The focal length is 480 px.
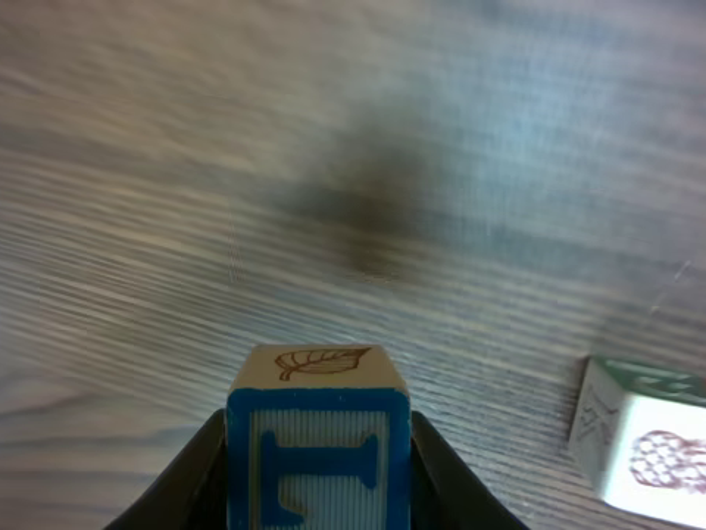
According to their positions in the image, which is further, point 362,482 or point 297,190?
point 297,190

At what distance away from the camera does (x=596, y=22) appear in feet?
0.450

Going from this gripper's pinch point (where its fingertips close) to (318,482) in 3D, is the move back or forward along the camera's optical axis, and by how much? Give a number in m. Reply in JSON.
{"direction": "back", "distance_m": 0.017}

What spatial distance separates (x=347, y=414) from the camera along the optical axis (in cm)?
7.7

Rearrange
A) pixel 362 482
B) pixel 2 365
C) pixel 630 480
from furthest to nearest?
pixel 2 365
pixel 630 480
pixel 362 482

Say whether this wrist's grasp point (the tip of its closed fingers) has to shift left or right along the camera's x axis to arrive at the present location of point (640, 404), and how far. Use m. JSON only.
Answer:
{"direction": "right", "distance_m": 0.077}

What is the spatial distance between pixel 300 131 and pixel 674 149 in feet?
0.352

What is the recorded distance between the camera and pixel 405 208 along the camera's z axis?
149 millimetres

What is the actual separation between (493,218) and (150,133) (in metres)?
0.114

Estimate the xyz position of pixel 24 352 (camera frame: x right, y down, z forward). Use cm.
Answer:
(-12.5, 3.3, 17.1)

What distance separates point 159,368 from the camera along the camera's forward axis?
0.544ft

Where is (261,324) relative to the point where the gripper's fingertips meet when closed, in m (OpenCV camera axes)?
(-0.024, -0.014, 0.065)

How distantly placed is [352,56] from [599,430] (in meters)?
0.128

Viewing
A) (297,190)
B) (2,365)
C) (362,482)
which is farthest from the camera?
(2,365)

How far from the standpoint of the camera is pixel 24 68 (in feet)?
0.510

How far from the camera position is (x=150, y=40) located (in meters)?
0.150

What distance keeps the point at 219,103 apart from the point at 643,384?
14.7 centimetres

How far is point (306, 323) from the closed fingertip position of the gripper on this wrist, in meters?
0.066

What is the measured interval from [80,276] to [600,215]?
6.78 inches

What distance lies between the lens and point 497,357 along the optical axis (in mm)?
153

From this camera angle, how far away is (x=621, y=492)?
0.126 m

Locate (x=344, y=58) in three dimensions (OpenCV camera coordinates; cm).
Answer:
(-0.3, -6.3, 14.5)

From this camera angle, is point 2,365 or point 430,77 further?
point 2,365

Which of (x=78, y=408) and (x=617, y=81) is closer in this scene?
(x=617, y=81)

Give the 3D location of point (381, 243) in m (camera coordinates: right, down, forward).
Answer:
(0.009, -0.007, 0.152)

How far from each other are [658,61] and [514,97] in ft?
0.126

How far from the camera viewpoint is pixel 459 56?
0.142 metres
